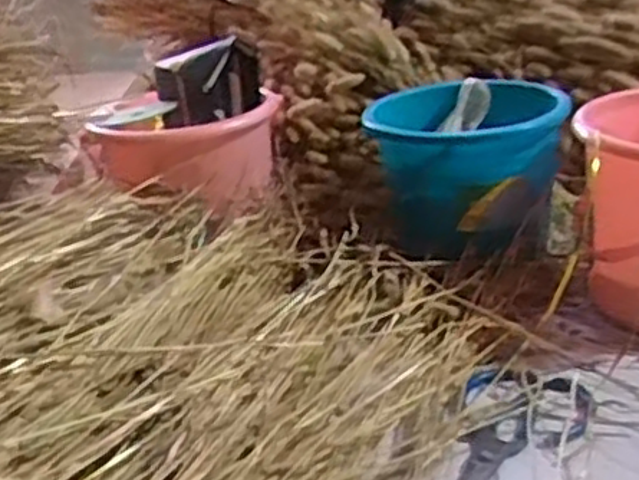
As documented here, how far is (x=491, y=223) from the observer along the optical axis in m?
0.941

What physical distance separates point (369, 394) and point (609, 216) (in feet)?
0.881

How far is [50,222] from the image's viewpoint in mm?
934

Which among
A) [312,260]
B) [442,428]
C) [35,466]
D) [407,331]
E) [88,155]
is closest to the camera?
[35,466]

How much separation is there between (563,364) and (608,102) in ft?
0.882

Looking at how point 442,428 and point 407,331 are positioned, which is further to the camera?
point 407,331

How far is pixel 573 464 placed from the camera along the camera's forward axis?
705 millimetres

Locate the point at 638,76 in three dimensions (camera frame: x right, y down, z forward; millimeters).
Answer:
(368, -188, 1062)

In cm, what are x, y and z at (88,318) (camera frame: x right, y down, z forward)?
(-21.2, 7.2, 84.5)

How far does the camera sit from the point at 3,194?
3.171ft

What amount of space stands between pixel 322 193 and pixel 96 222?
0.325 metres

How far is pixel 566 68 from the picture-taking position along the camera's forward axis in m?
1.087

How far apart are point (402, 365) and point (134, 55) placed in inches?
37.94

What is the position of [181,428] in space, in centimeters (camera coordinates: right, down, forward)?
(-10.9, 14.9, 72.7)

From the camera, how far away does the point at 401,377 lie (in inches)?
31.28

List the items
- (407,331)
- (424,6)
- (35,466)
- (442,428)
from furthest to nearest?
1. (424,6)
2. (407,331)
3. (442,428)
4. (35,466)

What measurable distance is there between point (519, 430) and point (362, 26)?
0.562 metres

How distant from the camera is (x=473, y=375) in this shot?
823 mm

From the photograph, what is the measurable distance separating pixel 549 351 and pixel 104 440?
1.294ft

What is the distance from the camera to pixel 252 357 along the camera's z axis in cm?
78.9

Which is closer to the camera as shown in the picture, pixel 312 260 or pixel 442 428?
pixel 442 428

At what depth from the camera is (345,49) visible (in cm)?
113.1

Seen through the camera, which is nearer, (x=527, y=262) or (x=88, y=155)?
(x=527, y=262)
